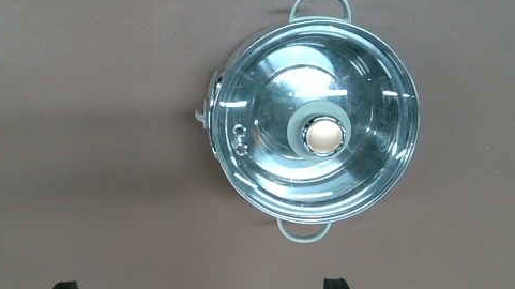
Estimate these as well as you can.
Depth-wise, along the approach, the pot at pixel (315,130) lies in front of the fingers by 0.277 m.
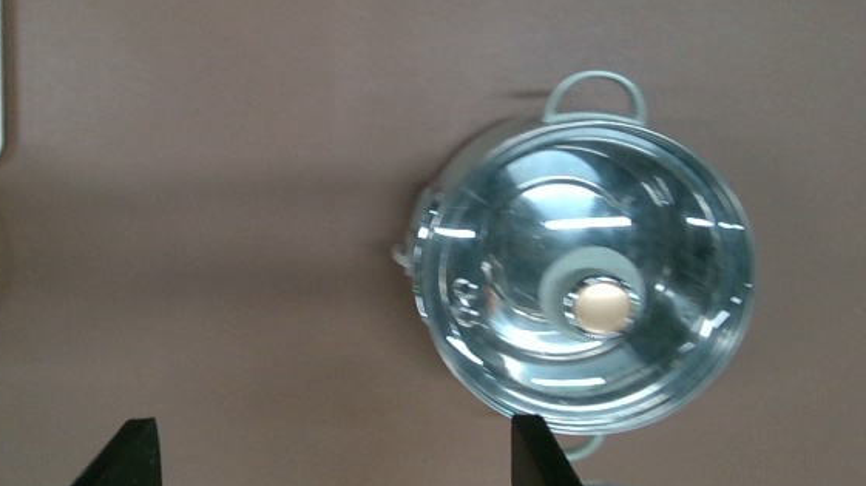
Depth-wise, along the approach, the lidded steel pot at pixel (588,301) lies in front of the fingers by 0.231 m.
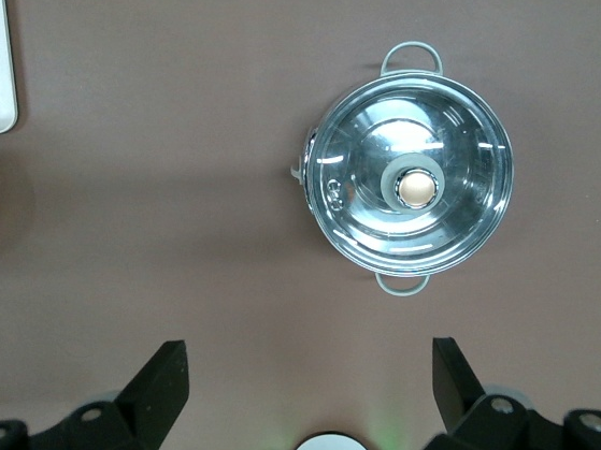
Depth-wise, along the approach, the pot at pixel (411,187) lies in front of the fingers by 0.280 m.
